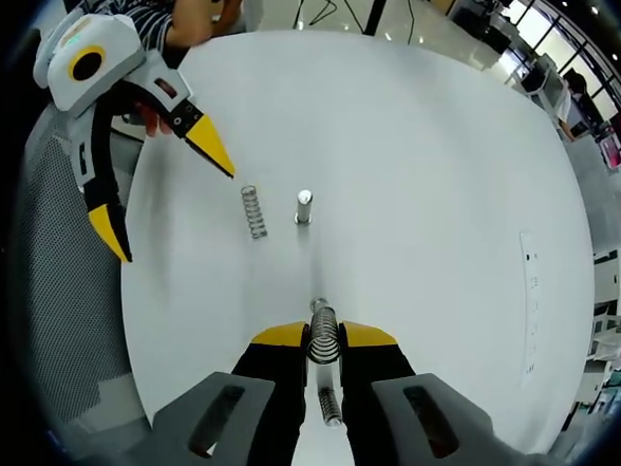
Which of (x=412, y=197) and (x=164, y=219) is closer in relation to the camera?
(x=164, y=219)

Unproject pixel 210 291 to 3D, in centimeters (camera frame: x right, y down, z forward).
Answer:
(-9.7, 5.7, 19.7)

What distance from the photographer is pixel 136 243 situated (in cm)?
20.1

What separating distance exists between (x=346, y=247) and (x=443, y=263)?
0.378 ft

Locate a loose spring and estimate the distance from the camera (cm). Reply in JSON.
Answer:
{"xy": [252, 208], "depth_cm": 21.9}

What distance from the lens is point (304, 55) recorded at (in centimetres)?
28.9

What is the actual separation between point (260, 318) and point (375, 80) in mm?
362

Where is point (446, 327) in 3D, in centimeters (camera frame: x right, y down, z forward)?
(15.1, 10.7, 20.2)

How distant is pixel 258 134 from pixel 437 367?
342 mm

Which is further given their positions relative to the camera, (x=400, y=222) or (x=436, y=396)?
(x=400, y=222)

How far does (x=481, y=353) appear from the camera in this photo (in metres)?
0.194

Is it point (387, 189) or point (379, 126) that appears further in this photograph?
point (379, 126)

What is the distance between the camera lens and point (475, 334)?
0.200 metres

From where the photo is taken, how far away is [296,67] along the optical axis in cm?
27.9

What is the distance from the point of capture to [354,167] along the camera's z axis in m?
0.239

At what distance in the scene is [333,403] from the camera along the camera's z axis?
6.27 inches

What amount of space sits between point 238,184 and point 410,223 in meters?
0.190

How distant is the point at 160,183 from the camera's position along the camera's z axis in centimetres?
22.0
